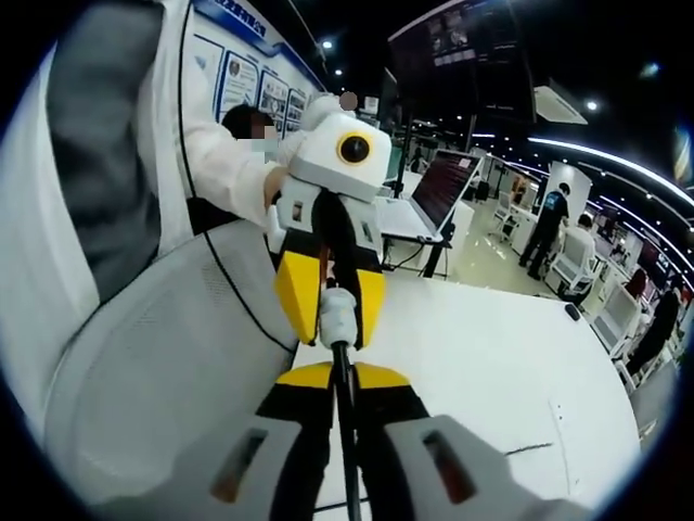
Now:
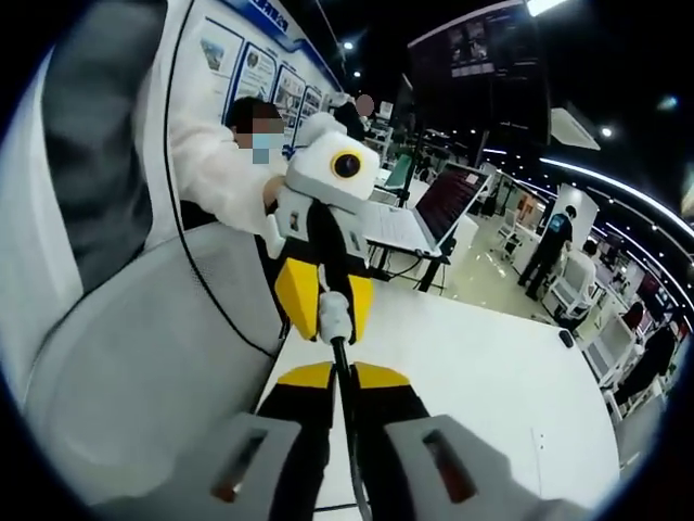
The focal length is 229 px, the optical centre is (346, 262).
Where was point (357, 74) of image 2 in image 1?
[338, 72]
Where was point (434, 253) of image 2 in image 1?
[435, 238]
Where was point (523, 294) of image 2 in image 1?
[525, 275]
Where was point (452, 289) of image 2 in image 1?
[455, 276]
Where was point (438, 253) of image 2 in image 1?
[440, 238]
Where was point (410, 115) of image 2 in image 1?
[396, 108]
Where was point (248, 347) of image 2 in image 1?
[267, 345]
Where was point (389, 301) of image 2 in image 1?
[398, 289]
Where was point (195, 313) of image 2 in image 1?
[213, 314]
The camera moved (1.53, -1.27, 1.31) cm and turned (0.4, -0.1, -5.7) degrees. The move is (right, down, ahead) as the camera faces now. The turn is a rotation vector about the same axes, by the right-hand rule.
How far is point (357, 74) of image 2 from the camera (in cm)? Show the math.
In image 1: (338, 72)
Lens distortion: too large to triangulate
Depth by eye ≈ 368.4 cm
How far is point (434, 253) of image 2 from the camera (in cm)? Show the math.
In image 1: (435, 238)
Lens distortion: small
Corrected for the turn = (435, 238) rotated by (-0.4, 0.1, 5.7) degrees = (437, 249)
Parallax in y = 249 - 253 = -4 px, too small to triangulate
Depth by eye ≈ 54.6 cm
